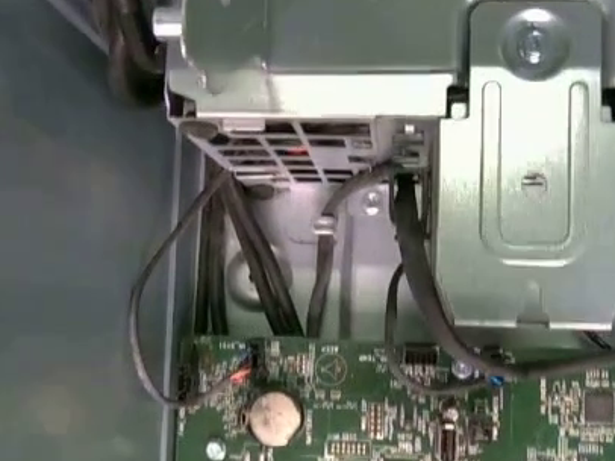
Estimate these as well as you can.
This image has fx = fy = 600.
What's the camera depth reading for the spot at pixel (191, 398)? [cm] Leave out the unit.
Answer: 22.0
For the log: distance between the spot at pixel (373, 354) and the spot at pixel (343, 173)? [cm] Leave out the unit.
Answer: 7.0
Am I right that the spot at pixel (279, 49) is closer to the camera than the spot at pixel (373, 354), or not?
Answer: yes
